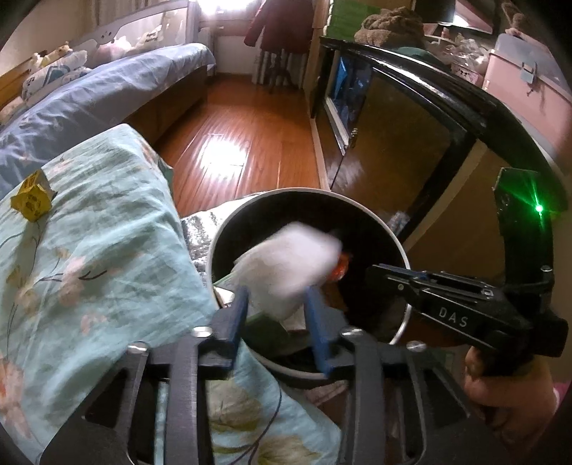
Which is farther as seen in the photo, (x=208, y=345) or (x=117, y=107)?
(x=117, y=107)

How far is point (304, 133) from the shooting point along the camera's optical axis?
126.2 centimetres

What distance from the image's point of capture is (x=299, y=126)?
133.2 cm

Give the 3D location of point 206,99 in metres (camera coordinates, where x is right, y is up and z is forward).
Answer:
(-0.563, 1.103, 1.485)

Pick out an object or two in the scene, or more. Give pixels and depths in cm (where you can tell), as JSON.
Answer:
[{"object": "dark cabinet", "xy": [411, 136], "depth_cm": 28.1}, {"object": "white sponge", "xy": [290, 261], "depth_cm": 12.3}, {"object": "bin", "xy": [400, 250], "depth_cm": 21.0}, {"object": "floral quilt", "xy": [89, 250], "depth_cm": 12.8}, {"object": "crumpled yellow wrapper", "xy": [32, 200]}]

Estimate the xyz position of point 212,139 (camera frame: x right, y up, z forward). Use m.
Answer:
(-0.353, 0.535, 1.117)

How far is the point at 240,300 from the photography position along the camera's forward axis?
0.105 meters

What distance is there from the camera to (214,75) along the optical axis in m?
1.938

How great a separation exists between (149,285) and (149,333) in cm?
3.2

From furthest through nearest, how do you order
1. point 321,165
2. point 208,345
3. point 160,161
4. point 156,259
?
point 321,165 → point 160,161 → point 156,259 → point 208,345

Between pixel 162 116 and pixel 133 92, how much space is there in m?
0.350

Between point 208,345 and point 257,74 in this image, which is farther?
point 257,74

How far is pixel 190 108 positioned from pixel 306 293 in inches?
67.86

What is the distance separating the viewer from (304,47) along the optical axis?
55.21 inches

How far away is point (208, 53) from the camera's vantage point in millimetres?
1156

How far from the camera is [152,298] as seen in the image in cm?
12.1

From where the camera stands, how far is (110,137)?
22.3cm

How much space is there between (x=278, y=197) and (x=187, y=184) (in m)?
0.756
